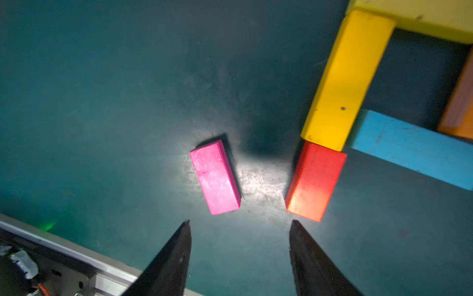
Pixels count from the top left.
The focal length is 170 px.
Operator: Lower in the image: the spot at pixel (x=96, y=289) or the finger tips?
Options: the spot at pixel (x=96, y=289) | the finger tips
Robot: the spot at pixel (x=96, y=289)
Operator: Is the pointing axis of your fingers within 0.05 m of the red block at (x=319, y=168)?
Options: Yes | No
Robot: No
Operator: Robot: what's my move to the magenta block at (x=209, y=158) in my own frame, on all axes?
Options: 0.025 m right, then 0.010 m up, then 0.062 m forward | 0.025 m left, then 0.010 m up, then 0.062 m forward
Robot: 0.025 m left, then 0.010 m up, then 0.062 m forward
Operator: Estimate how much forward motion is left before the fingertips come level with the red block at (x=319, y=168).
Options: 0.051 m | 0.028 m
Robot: 0.051 m
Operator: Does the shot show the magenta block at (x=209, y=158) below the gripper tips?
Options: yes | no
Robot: no
